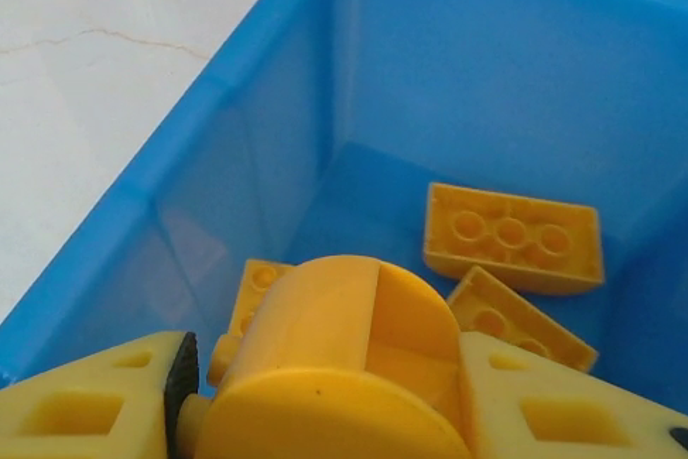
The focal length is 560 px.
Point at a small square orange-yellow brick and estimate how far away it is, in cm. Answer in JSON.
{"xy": [541, 246], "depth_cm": 20.6}
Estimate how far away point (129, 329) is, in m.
0.13
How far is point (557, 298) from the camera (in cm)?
21.3
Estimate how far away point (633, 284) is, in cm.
19.9
